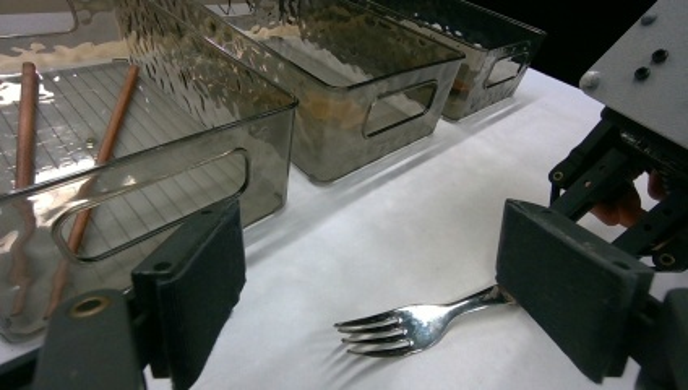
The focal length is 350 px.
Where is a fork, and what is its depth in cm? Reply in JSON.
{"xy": [395, 333], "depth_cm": 17.7}
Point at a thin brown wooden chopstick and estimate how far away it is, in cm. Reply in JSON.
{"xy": [60, 275], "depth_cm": 14.0}
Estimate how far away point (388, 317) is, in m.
0.182
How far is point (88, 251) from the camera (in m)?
0.181
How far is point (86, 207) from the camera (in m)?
0.131
